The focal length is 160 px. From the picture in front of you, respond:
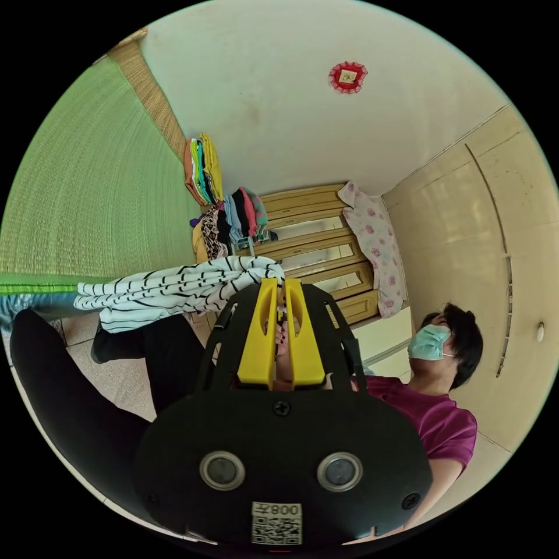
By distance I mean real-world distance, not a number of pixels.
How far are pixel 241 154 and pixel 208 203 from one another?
1.654 ft

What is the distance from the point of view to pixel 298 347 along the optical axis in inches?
2.89

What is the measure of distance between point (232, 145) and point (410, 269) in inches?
114.40

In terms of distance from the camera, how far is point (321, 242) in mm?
1745

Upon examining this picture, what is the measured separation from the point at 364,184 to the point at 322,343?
259.4 cm

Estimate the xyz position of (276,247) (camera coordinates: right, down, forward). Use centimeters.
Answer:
(-5.6, -39.0, 170.2)

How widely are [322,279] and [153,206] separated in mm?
1604

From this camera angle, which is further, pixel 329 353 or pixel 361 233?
pixel 361 233

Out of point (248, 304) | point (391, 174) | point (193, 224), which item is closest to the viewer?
point (248, 304)

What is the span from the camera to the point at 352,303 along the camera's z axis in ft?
5.632

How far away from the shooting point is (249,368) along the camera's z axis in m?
0.064

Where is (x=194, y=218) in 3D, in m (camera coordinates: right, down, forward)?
(-0.456, -0.343, 0.750)

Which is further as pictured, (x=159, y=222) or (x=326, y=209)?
(x=326, y=209)

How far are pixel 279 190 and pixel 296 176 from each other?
0.280 metres

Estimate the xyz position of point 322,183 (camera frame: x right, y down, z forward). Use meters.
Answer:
(0.490, -1.209, 1.728)

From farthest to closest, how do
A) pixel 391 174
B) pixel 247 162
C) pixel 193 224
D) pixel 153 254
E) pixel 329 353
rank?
pixel 391 174 → pixel 247 162 → pixel 193 224 → pixel 153 254 → pixel 329 353

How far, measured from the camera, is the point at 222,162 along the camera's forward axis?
3.363ft

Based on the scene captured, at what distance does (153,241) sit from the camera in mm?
391

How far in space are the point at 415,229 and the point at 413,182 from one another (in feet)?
2.381

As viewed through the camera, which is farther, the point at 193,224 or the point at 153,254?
the point at 193,224

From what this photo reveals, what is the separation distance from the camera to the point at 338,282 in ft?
5.765

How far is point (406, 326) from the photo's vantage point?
177.0 cm

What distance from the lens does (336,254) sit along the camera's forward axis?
1777 millimetres
